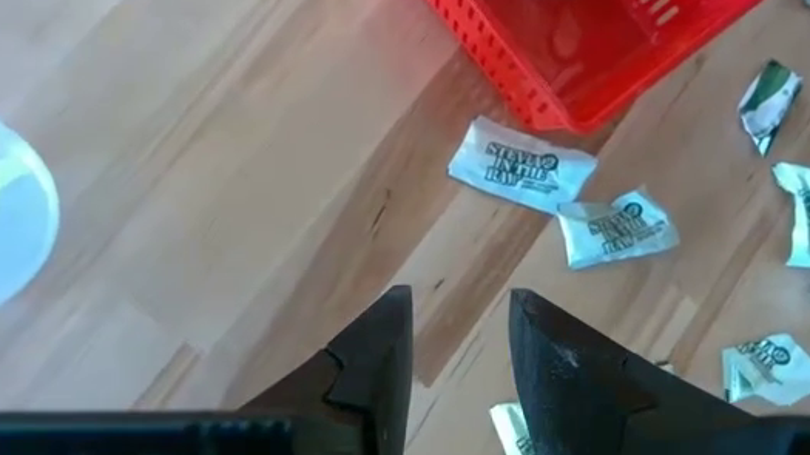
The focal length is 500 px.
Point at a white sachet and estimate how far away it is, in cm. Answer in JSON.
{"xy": [519, 168], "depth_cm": 23.5}
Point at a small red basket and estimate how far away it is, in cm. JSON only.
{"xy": [570, 53], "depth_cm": 25.2}
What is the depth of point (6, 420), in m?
0.036
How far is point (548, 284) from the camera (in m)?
0.241
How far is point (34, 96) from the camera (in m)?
0.220
